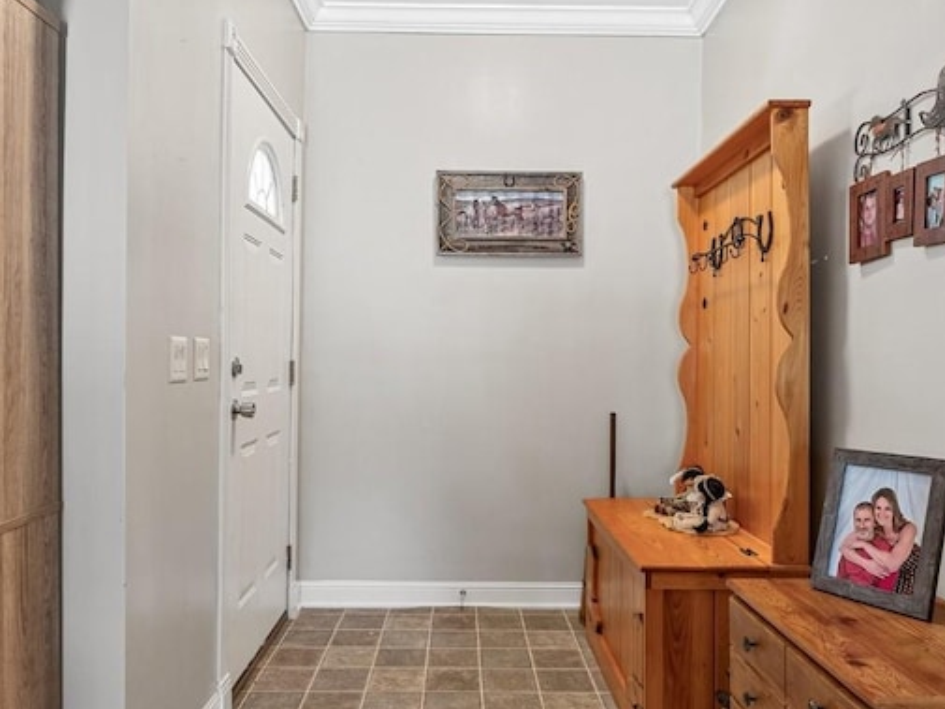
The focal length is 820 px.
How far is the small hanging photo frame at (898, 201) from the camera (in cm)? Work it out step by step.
Endpoints: (901, 170), (898, 241)
Actual size ~ 16.9 cm
Apparent size = sqrt((901 - 898)**2 + (241 - 170)**2) = 71 px
Distance from the camera = focal length * actual size / apparent size = 820 * 16.9 / 71 = 195.2 cm
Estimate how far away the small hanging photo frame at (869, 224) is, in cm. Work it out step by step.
Endpoints: (869, 176), (869, 263)
Actual size ~ 22.8 cm
Apparent size = 263 - 176 = 87 px
Distance from the camera = focal length * actual size / apparent size = 820 * 22.8 / 87 = 214.9 cm
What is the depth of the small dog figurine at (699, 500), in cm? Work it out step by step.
Endpoints: (653, 510), (730, 510)
Actual size ~ 25.6 cm
Apparent size = 730 - 653 = 77 px
Distance from the camera = focal length * actual size / apparent size = 820 * 25.6 / 77 = 272.6 cm
